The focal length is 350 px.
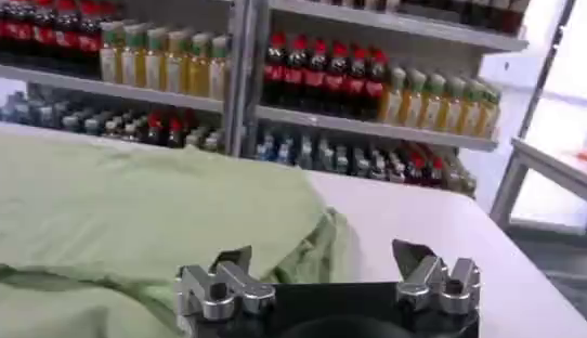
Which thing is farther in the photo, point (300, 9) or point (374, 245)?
point (300, 9)

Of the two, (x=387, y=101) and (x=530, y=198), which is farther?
(x=530, y=198)

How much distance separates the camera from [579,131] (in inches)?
75.27

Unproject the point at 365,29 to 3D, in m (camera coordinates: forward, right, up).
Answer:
(1.414, 0.291, 0.559)

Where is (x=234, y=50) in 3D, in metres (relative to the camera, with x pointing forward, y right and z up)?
(1.084, -0.177, 0.357)

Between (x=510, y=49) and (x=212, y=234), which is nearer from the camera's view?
(x=212, y=234)

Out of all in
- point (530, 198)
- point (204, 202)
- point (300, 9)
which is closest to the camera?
point (204, 202)

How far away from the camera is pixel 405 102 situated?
123.1 centimetres

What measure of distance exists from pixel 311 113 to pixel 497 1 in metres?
0.732

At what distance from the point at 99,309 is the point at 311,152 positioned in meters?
1.155

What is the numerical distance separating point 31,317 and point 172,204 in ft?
0.598

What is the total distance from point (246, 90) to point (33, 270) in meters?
0.928

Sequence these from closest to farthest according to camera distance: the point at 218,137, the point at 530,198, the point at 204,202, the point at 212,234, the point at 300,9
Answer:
the point at 212,234, the point at 204,202, the point at 300,9, the point at 218,137, the point at 530,198

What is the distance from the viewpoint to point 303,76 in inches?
48.15

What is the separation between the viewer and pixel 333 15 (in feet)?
3.827

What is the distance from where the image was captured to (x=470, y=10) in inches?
46.35

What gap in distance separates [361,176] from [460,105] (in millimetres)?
436

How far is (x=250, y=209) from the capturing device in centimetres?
41.3

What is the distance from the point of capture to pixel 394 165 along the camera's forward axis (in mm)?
1314

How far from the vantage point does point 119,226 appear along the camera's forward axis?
0.352 meters

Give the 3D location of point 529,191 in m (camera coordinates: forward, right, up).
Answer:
(2.046, 1.429, -0.134)

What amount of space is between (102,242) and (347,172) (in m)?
1.089

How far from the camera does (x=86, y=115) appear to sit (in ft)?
4.464
